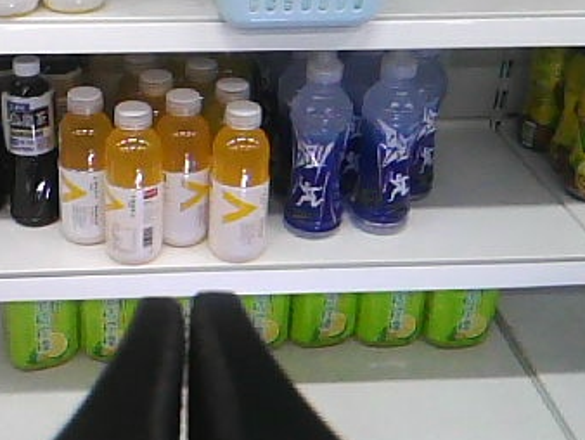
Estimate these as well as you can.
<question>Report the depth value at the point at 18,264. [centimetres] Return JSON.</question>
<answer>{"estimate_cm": 95.6}</answer>
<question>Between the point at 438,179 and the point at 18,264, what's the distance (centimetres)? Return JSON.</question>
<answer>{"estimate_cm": 57.8}</answer>
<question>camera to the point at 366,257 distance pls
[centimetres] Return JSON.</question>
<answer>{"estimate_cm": 102.9}</answer>
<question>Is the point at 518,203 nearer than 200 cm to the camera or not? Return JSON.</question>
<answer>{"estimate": true}</answer>
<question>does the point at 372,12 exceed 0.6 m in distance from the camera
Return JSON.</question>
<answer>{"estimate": true}</answer>
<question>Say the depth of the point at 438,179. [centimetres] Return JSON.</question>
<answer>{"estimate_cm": 120.4}</answer>
